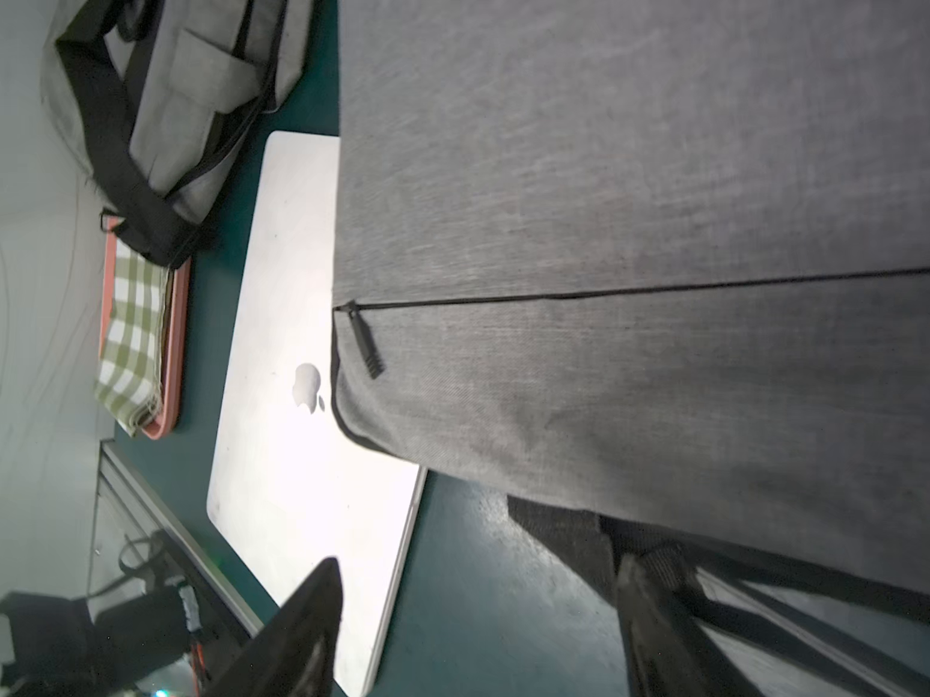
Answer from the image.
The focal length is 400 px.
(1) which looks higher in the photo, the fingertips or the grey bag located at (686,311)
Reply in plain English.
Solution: In the photo, the grey bag located at (686,311) appears higher than the fingertips.
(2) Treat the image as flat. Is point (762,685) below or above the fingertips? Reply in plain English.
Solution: Point (762,685) appears below the fingertips in the image.
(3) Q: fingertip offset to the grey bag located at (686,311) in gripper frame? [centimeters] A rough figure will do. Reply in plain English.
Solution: The TCP reaches the grey bag located at (686,311) after a tool-frame translation of 6cm right, 5cm up and 5cm forward.
